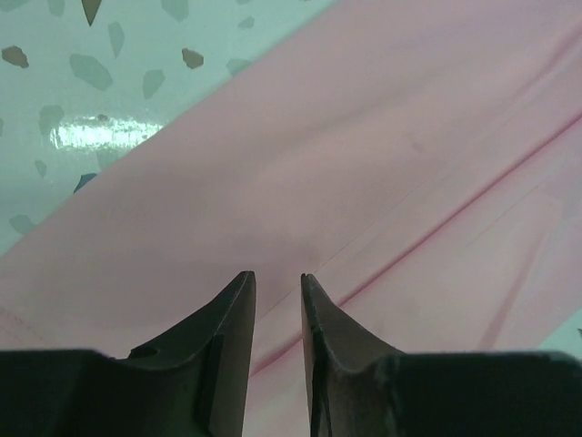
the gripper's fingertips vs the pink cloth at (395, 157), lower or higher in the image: Lower
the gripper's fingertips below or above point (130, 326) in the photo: Above
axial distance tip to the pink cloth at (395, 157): 8.1 cm
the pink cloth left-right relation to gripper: Right
